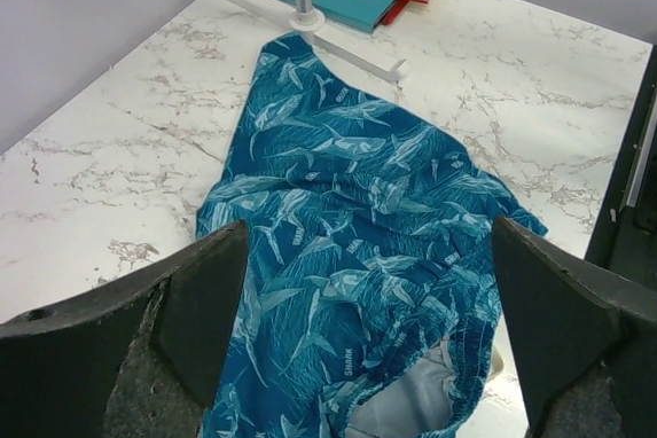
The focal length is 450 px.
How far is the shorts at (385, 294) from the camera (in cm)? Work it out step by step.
Real span: about 32.7 cm
Edges: (196, 221), (494, 336)
Span in the image = sqrt((494 - 196)^2 + (336 - 221)^2) = 319 px
Distance = focal length * real span / span in the image = 450 * 32.7 / 319 = 46.1 cm
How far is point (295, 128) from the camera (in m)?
0.581
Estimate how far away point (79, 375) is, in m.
0.065
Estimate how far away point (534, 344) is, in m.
0.110
